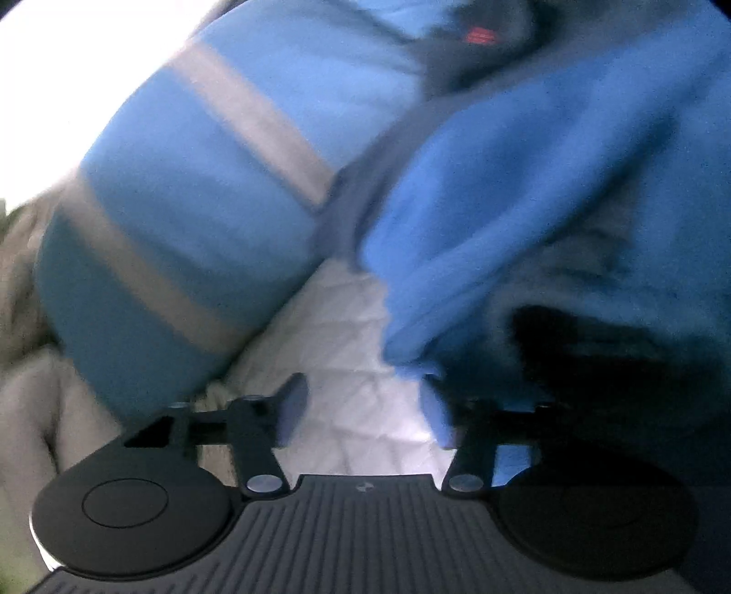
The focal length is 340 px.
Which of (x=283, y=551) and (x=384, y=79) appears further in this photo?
(x=384, y=79)

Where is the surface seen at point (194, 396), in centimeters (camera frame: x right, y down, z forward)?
(-21.1, 10.9, 38.9)

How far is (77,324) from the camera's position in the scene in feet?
1.072

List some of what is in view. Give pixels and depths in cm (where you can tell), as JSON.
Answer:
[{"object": "white quilted bed cover", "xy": [352, 329], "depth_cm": 28.3}, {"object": "blue garment", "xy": [526, 206]}]

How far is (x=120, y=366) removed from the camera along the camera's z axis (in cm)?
34.0

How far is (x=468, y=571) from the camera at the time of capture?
0.039 meters

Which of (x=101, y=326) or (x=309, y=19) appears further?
(x=101, y=326)

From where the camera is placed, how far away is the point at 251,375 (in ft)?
1.212

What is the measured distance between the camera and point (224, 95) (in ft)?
0.934

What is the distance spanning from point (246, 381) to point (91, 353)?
0.214m

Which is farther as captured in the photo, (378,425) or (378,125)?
(378,125)

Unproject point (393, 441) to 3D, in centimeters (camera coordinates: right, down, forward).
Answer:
(1.8, 7.8, 19.4)

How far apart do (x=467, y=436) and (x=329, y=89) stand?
0.331 meters

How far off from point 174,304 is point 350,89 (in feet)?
0.949

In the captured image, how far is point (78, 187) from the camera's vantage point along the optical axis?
0.297 meters

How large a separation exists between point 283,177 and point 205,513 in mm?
314

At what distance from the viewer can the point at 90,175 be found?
0.295 metres

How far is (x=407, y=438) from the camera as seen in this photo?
188 mm
